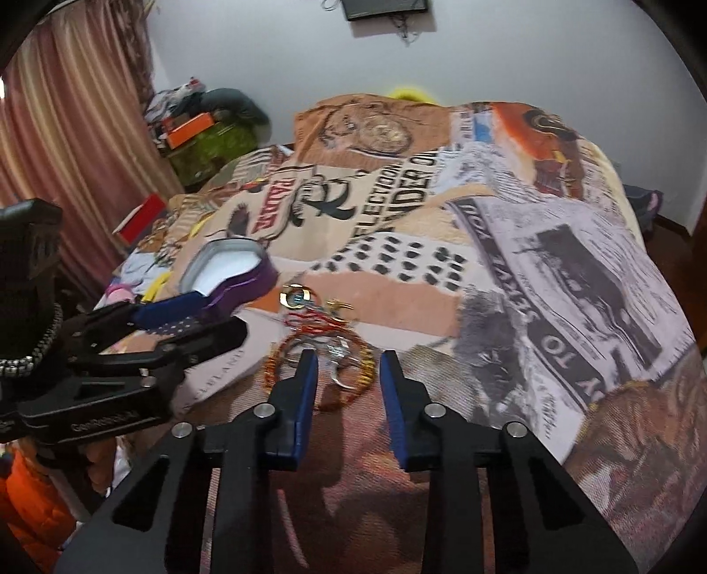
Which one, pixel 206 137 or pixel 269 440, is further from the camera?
pixel 206 137

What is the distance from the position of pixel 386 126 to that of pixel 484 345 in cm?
60.1

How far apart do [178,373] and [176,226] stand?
3.009ft

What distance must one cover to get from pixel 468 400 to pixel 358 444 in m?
0.059

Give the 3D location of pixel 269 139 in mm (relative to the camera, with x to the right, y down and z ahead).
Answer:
(-515, -1049, 1619)

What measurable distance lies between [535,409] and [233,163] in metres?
1.324

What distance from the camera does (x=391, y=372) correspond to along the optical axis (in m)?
0.101

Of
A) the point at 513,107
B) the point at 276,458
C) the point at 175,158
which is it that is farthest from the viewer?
the point at 175,158

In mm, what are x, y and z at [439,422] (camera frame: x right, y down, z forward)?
(28, 38, 70)

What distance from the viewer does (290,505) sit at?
8.5cm

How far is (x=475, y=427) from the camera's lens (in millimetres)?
68

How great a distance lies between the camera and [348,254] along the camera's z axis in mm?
214

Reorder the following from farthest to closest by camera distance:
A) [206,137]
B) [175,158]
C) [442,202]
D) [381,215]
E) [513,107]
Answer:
[175,158]
[206,137]
[513,107]
[381,215]
[442,202]

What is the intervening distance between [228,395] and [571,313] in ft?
0.787

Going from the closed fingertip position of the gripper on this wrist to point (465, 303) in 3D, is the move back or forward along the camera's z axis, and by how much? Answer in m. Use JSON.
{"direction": "forward", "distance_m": 0.034}

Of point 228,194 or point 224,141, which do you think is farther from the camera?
point 224,141

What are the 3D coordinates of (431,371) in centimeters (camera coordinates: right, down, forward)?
(4.7, 4.3, 13.7)

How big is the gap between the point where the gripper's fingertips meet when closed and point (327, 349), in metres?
0.037

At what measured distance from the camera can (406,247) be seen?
0.207 meters

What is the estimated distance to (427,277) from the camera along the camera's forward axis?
0.609 feet

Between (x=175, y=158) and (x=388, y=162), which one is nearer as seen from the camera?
(x=388, y=162)

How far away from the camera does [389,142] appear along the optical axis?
54.7 centimetres

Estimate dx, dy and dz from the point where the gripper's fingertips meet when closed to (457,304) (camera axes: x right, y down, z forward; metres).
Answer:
(0.071, -0.029, 0.034)

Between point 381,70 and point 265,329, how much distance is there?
4.812ft

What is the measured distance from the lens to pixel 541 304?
16.4 cm

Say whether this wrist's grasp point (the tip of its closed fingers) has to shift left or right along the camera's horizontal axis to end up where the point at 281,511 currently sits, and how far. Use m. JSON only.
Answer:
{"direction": "left", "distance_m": 0.027}

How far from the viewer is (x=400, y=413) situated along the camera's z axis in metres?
0.080
